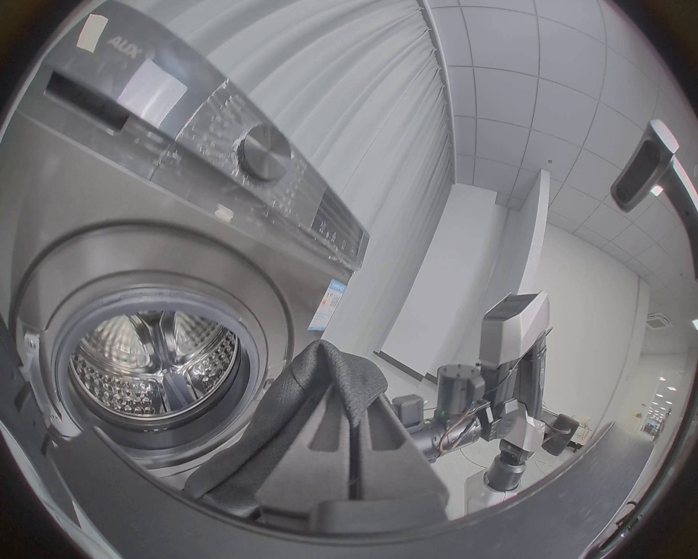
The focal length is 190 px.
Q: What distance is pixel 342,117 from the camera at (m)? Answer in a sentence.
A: The image puts pixel 342,117 at a depth of 0.70 m.
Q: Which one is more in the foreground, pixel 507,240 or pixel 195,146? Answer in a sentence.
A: Of pixel 195,146 and pixel 507,240, the one nearer the lens is pixel 195,146.
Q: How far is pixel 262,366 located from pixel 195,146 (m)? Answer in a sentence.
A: The real-world distance between pixel 262,366 and pixel 195,146 is approximately 0.34 m.
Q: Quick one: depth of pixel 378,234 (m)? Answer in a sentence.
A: The camera is separated from pixel 378,234 by 1.32 m.
